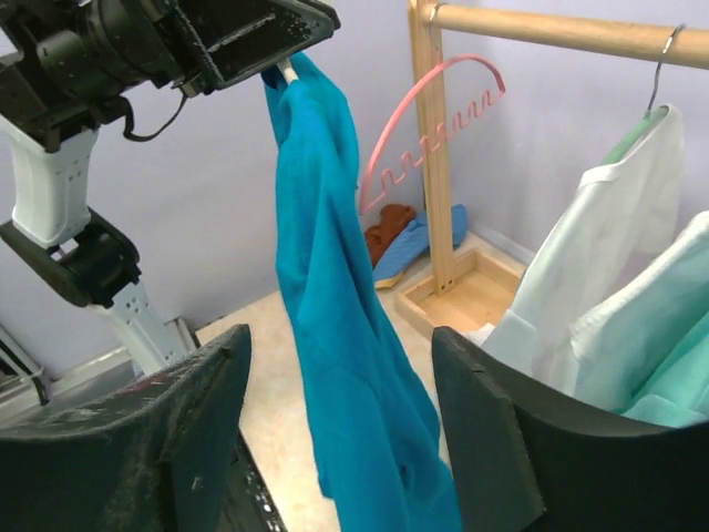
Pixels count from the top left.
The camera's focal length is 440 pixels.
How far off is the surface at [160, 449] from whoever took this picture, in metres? I'd estimate 0.075 m.
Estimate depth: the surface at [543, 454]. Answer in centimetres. I'd estimate 6.6 cm.
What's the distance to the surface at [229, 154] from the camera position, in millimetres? It's roughly 870 mm from the lens.
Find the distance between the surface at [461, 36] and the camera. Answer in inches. 35.0 in, roughly.
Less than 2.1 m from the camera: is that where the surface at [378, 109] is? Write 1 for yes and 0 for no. 1
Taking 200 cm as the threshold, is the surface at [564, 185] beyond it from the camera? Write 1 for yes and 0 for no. 0
